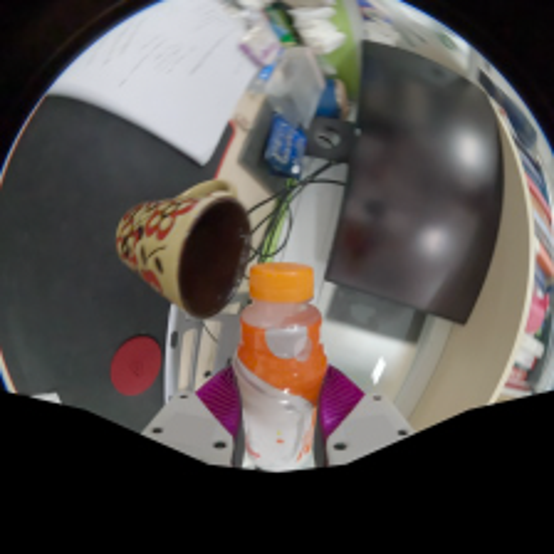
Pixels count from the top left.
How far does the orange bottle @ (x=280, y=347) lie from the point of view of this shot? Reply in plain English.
0.100 meters.

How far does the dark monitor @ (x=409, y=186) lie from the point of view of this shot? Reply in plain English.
0.287 meters.

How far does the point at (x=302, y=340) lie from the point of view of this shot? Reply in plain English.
0.100 meters.

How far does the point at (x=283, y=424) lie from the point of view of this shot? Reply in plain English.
0.103 meters.

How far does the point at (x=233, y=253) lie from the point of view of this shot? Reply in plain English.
0.185 meters.

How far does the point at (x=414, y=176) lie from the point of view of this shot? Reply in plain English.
0.277 meters.

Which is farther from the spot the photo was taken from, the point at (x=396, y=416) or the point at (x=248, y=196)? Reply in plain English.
The point at (x=248, y=196) is farther.

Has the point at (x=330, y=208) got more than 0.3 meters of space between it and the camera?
yes

